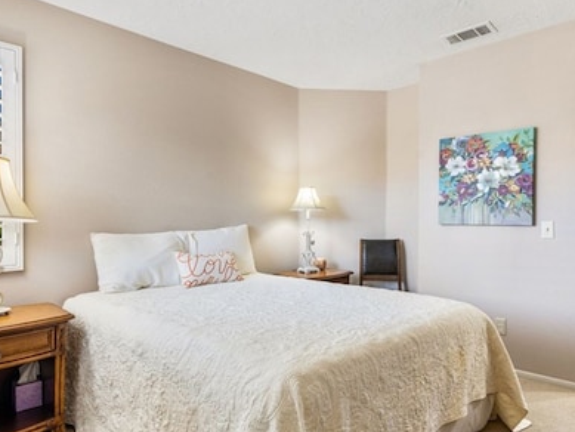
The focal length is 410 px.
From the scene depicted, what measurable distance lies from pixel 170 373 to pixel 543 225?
2667 millimetres

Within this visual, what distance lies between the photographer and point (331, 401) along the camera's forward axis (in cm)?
133

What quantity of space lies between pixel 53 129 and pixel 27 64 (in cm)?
40

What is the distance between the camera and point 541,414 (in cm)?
232

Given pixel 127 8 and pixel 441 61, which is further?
pixel 441 61

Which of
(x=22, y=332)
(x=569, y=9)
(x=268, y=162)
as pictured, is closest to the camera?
(x=22, y=332)

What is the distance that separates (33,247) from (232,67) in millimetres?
2184

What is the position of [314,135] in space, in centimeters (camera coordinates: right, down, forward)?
(31, -85, 436)

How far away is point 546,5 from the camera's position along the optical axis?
253 centimetres

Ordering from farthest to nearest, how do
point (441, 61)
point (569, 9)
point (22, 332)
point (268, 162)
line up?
point (268, 162)
point (441, 61)
point (569, 9)
point (22, 332)

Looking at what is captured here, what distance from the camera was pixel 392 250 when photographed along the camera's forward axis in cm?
408

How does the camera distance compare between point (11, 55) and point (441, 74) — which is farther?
point (441, 74)

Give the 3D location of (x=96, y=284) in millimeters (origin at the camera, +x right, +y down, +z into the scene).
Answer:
(-1294, 478, 2929)

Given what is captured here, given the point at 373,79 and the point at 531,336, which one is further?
the point at 373,79

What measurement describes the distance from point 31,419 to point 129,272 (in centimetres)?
90

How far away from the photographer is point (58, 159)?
2.79 m

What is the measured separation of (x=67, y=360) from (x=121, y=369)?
2.11 ft

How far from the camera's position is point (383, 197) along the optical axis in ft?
14.1

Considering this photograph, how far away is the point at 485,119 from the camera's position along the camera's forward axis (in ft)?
10.3

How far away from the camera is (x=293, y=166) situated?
4333 millimetres

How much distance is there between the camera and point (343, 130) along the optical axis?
4.34m

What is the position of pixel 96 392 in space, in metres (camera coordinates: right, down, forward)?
(-0.94, 0.89, 2.12)

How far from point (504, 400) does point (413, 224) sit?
210 centimetres
